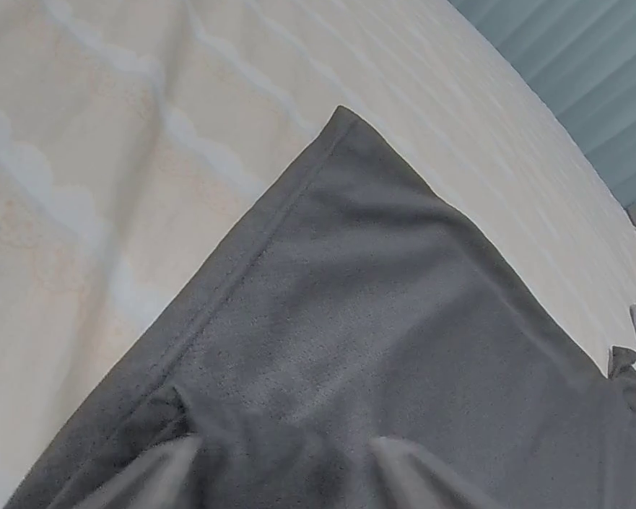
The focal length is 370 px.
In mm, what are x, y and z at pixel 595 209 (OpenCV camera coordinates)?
(630, -102, 748)

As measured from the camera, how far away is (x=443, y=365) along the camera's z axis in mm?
192

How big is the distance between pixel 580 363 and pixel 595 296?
0.664 ft

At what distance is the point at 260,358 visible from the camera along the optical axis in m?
0.136

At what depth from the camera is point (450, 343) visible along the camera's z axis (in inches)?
8.02

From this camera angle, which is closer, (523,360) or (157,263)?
(157,263)

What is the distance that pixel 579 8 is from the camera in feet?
3.538

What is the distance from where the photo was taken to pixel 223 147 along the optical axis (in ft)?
0.585

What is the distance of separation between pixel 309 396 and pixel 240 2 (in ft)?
0.947

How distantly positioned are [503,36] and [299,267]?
1.566m

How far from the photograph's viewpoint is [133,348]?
4.44 inches

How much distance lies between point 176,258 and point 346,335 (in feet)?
0.260

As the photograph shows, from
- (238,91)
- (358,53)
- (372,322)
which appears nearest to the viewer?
(372,322)

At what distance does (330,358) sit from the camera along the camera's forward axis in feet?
0.500

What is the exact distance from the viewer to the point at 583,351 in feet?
1.030

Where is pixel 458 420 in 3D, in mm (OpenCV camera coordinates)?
(74, 86, 181)

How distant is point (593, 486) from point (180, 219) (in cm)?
36.3

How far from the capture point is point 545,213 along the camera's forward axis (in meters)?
0.450

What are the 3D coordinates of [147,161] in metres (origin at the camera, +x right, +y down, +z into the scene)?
(-0.073, -0.040, 0.149)

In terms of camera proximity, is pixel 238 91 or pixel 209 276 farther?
pixel 238 91

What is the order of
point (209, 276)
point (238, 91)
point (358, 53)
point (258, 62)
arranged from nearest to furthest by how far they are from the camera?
point (209, 276), point (238, 91), point (258, 62), point (358, 53)

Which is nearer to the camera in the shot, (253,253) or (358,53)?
(253,253)

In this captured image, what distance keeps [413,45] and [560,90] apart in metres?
1.235
